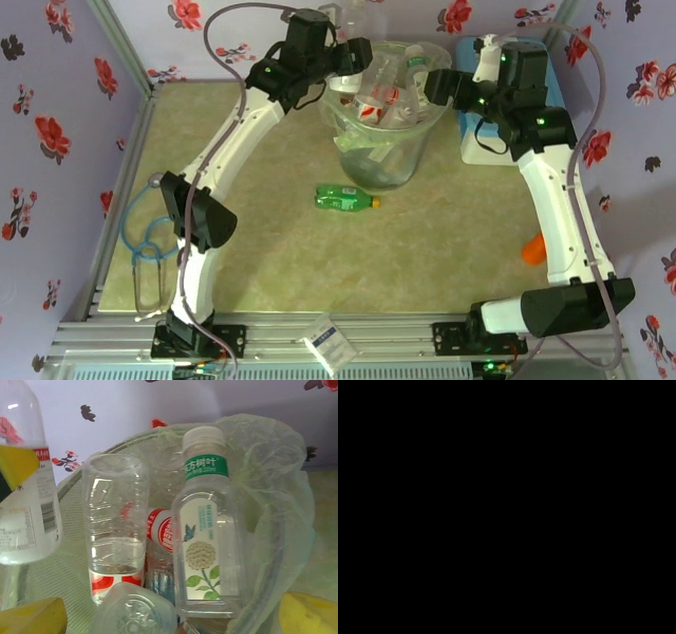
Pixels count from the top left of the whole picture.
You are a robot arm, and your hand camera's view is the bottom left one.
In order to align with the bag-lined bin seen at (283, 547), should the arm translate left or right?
right

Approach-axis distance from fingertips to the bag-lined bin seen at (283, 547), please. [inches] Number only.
3.3

